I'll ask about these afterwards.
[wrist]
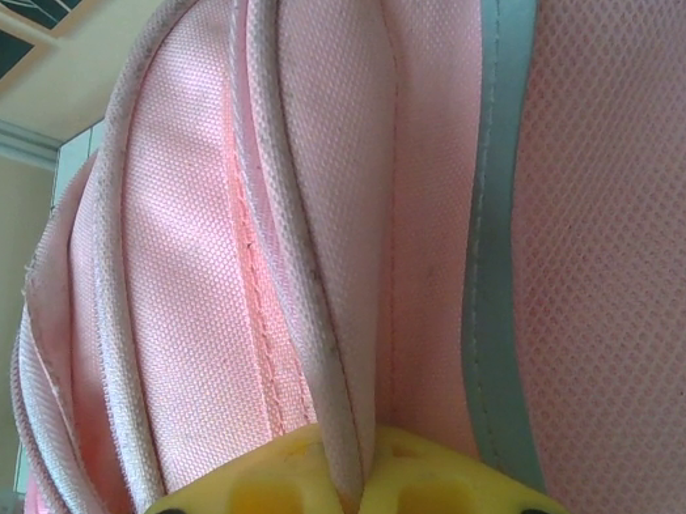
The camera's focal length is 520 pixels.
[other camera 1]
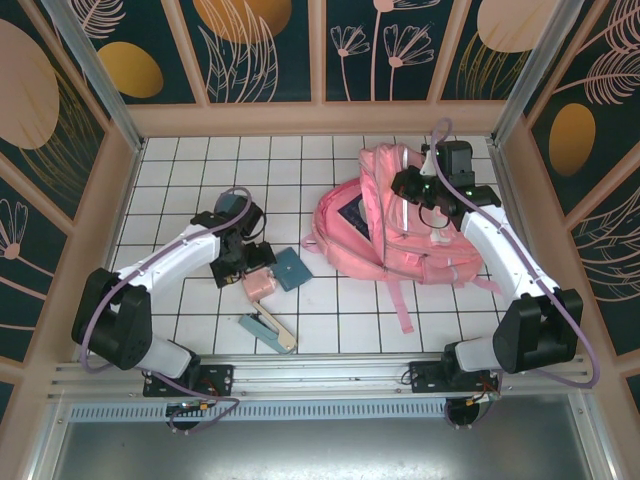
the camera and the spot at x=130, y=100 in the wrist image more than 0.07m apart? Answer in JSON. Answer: {"result": true}
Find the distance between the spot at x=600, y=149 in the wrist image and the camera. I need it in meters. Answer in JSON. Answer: {"result_m": 0.092}
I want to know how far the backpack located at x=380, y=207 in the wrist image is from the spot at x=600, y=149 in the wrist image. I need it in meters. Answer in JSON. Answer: {"result_m": 0.041}
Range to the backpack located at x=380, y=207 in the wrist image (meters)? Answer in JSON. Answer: {"result_m": 0.087}
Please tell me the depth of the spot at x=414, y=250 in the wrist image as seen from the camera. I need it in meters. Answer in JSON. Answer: {"result_m": 0.094}
